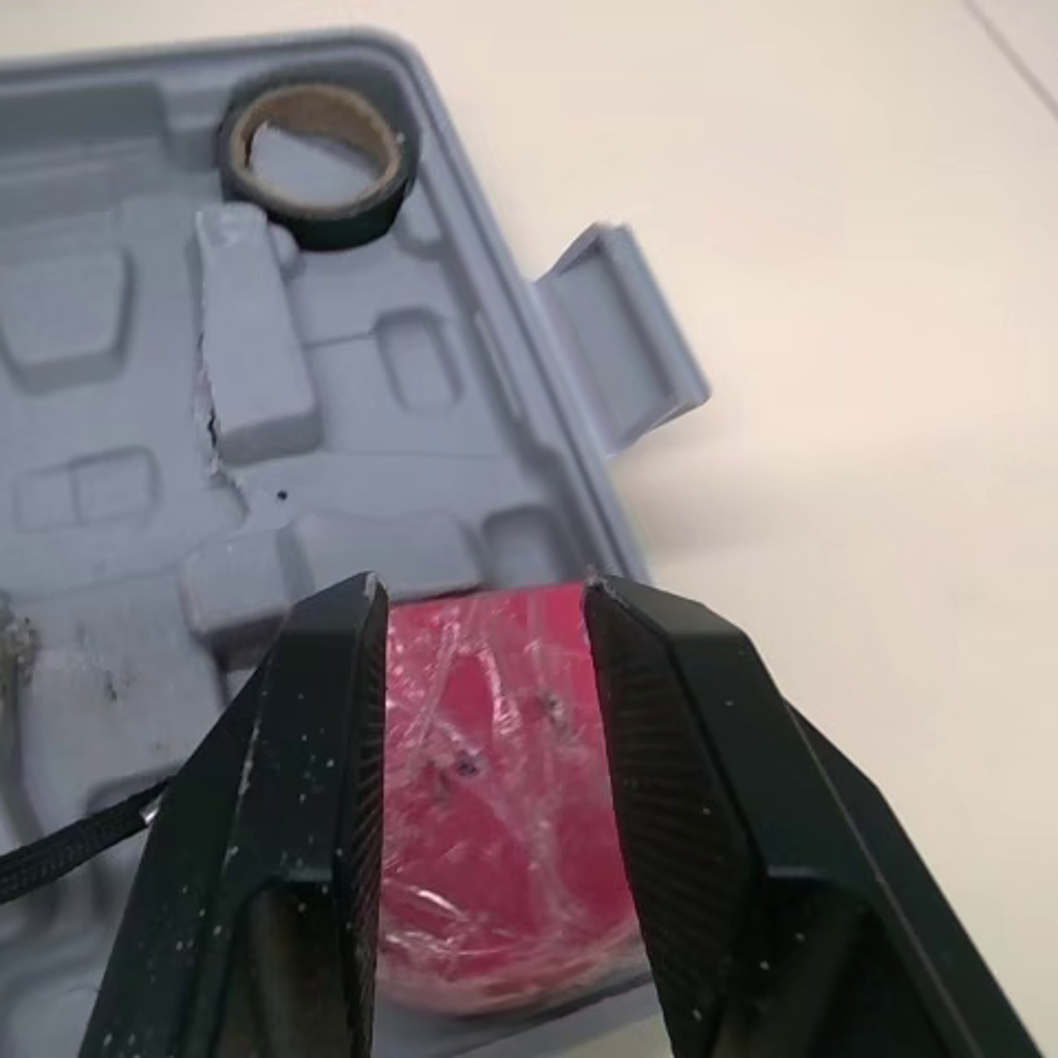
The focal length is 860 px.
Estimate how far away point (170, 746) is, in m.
0.132
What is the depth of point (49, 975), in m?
0.117
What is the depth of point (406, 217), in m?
0.180
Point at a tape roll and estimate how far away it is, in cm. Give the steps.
Position in the image: (305, 109)
Opposite edges: (236, 104), (395, 215)
Apparent size = sqrt((395 - 236)^2 + (215 - 104)^2) = 194 px
Physical size ≈ 4.3 cm
Distance from the camera = focal length * physical size / apparent size = 860 * 4.3 / 194 = 19.1 cm
